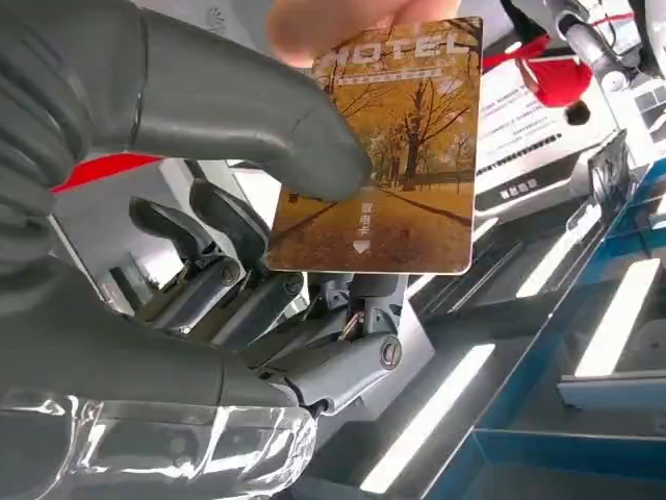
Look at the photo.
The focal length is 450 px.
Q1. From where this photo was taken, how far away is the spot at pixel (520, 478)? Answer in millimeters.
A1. Maybe 2142 millimeters.

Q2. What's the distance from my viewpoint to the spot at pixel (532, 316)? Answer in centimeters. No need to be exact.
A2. I'd say 368 centimeters.

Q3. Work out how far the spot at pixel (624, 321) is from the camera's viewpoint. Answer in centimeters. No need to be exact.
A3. Approximately 276 centimeters.

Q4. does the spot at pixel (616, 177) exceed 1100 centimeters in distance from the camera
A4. no

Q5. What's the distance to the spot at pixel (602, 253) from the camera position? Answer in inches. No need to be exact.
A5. I'd say 147 inches.

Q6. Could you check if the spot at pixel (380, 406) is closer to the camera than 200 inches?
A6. yes

